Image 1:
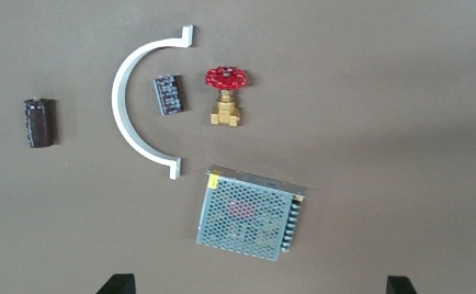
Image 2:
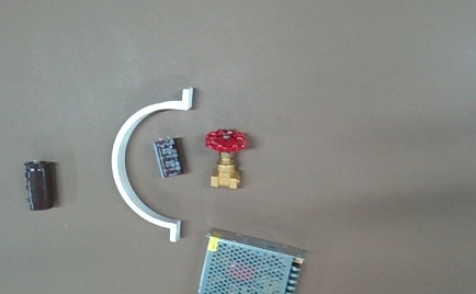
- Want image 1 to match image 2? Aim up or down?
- up
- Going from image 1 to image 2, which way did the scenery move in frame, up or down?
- down
